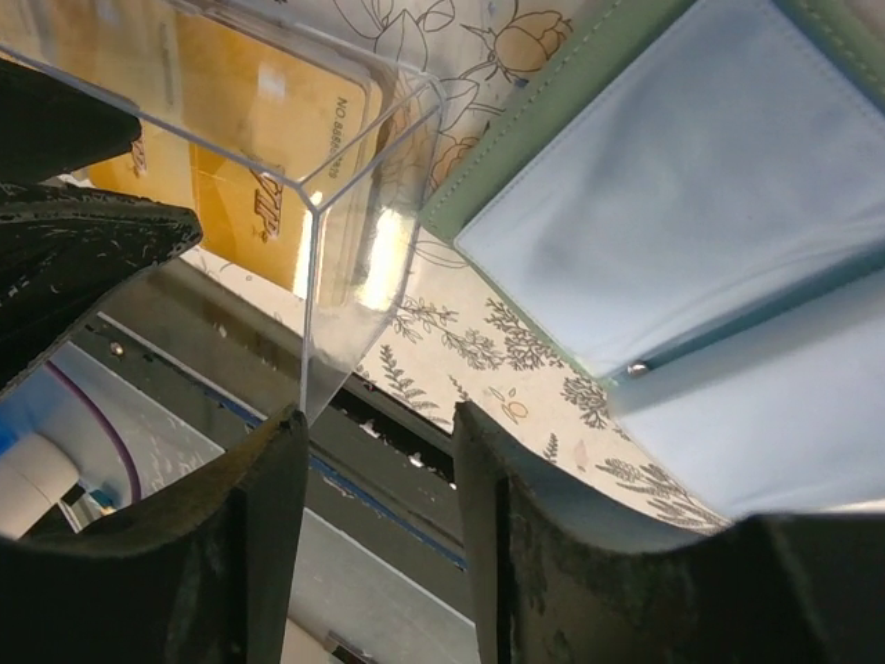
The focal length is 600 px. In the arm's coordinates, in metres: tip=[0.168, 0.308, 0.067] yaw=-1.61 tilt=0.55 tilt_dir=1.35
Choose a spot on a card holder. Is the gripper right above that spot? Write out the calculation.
Card holder: pixel (729, 187)
Where the gripper would land: (480, 281)
Error right in the image ≈ 0.054 m
Error up in the image ≈ 0.047 m
Image right, in the arm's axes = (cos(yaw), sin(yaw)) = (cos(-1.61), sin(-1.61)) = (-0.039, -0.999)
Image up, in the arm's axes = (-sin(yaw), cos(yaw)) = (0.999, -0.039)
Move = error right × image right + error up × image up = 0.054 × (-0.039, -0.999) + 0.047 × (0.999, -0.039) = (0.045, -0.056) m
Target = tip + move = (0.168, 0.308) + (0.045, -0.056) = (0.213, 0.252) m
Distance to move = √(0.045² + (-0.056)²) = 0.072 m
Lined up (within 0.02 m)? 0.072 ≥ 0.02, so no
